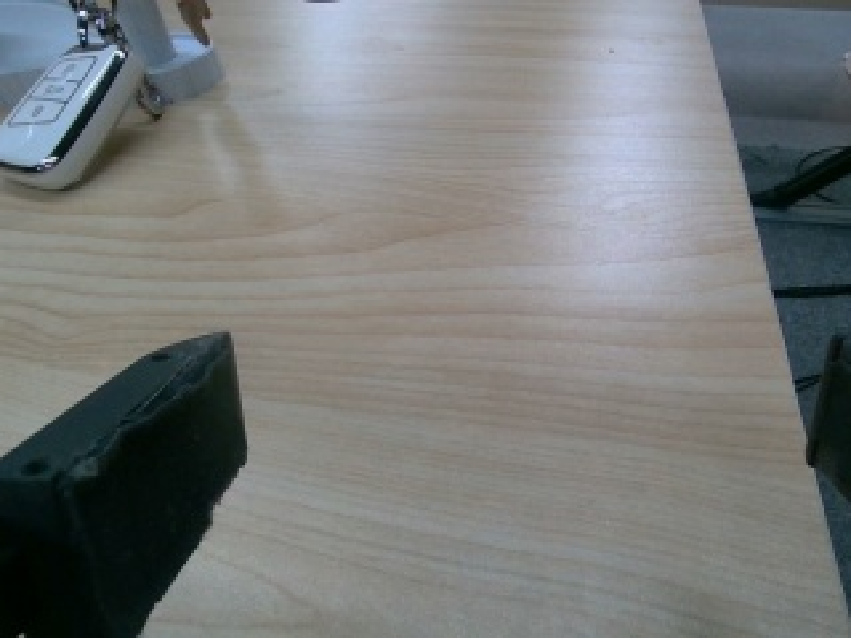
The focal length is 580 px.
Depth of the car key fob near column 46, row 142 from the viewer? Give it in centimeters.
21.7 cm, roughly.

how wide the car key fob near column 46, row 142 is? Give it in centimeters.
3.7 cm wide.

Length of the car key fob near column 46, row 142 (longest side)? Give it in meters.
Around 0.067 m, longest side.

